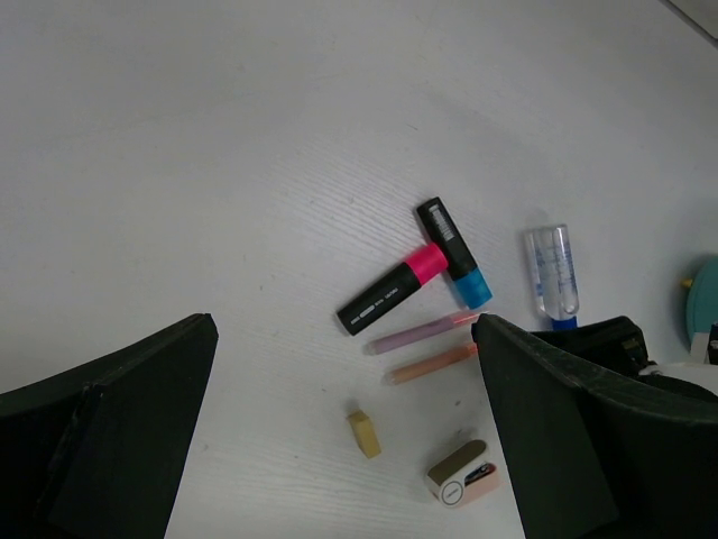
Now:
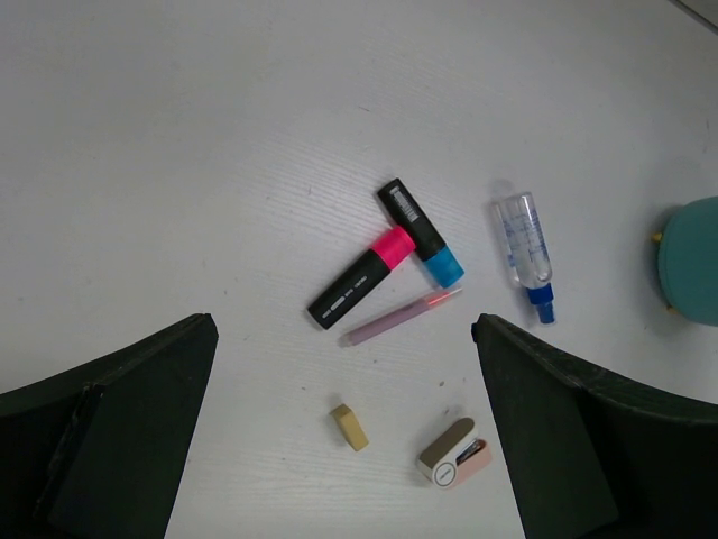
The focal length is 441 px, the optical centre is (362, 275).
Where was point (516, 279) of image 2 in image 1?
[542, 308]
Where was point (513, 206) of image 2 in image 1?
[547, 236]
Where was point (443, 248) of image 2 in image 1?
[474, 270]
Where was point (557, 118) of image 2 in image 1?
[598, 155]
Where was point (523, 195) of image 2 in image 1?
[558, 227]
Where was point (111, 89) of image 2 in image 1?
[180, 84]
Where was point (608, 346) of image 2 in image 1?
hidden
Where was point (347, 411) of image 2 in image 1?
[363, 418]
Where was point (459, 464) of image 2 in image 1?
[467, 484]
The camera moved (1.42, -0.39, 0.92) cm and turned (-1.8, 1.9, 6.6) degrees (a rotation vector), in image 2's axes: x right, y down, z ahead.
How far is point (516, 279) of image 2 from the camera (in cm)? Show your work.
Match in image 1: (542, 308)
Lens distortion: small
Without the rotation = (542, 308) rotated by (1.8, -1.9, -6.6) degrees = (527, 274)
Shift in x = 527 - 516 = 11 px
Pixels from centre = 527 - 362 = 165 px
Depth = (focal length × move right - pixels from centre × move ahead) / shift = (441 × 1.42 - 165 × 0.92) / 11 = (626.22 - 151.8) / 11 = 474.42 / 11 = 43.1 cm
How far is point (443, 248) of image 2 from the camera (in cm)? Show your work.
Match in image 1: (474, 270)
Lens distortion: small
Without the rotation = (474, 270) rotated by (1.8, -1.9, -6.6) degrees = (457, 244)
Shift in x = 457 - 443 = 14 px
Pixels from centre = 457 - 362 = 95 px
Depth = (focal length × move right - pixels from centre × move ahead) / shift = (441 × 1.42 - 95 × 0.92) / 14 = (626.22 - 87.4) / 14 = 538.82 / 14 = 38.5 cm
